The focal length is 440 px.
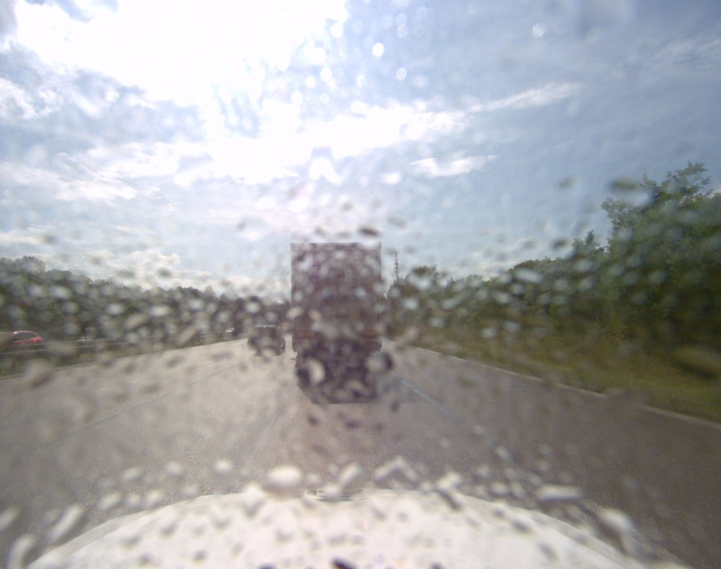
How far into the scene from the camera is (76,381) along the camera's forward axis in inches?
460

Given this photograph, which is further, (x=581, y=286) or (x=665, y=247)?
(x=581, y=286)

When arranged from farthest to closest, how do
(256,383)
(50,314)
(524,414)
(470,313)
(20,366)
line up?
(50,314), (470,313), (20,366), (256,383), (524,414)

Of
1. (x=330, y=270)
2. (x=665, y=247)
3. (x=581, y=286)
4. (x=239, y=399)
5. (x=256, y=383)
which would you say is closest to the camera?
(x=239, y=399)

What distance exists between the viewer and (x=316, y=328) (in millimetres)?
12366

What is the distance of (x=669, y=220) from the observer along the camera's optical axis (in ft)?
59.5

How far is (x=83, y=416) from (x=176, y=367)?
370 inches

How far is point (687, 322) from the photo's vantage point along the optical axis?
16.8 meters

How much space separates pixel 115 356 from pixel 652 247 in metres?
23.9

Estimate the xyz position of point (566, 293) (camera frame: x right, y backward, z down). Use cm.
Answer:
(1146, -2602, 58)

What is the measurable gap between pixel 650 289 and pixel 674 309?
111 centimetres

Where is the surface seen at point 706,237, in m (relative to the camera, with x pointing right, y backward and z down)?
(11.33, -15.89, -1.46)

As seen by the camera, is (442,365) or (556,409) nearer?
(556,409)

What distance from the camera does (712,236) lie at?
50.6 feet

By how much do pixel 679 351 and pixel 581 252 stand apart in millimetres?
15394

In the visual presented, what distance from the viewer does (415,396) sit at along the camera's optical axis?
30.0 feet

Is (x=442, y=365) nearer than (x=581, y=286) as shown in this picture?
Yes

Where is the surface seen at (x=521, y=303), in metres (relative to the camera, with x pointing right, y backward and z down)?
(12.31, -35.58, 1.61)

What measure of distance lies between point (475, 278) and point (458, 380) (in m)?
36.8

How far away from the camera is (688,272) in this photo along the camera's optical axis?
52.8ft

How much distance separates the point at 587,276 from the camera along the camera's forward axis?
27.9 metres

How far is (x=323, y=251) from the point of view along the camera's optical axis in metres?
12.4

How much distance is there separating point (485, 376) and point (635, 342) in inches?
394
